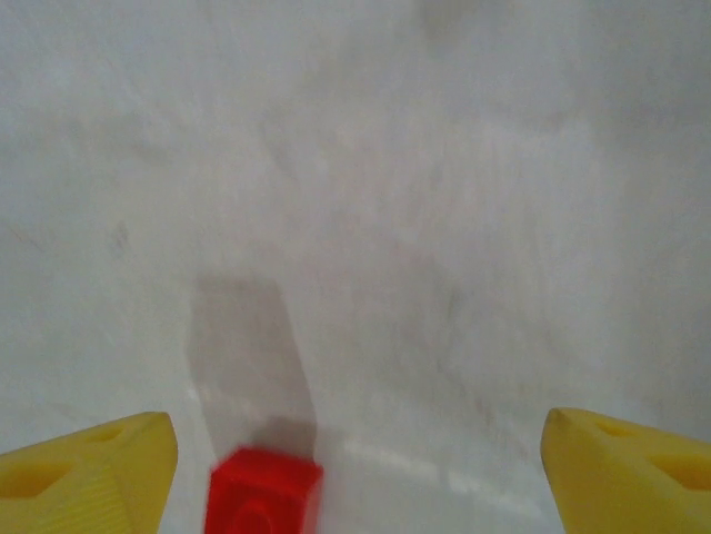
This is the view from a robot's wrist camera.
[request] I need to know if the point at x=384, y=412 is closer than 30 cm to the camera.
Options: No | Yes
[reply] Yes
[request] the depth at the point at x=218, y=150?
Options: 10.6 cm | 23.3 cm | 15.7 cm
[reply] 15.7 cm
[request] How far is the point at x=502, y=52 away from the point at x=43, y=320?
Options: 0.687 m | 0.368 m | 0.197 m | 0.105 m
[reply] 0.197 m
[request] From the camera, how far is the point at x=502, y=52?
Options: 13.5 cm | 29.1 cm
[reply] 13.5 cm
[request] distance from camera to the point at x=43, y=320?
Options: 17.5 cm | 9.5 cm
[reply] 17.5 cm
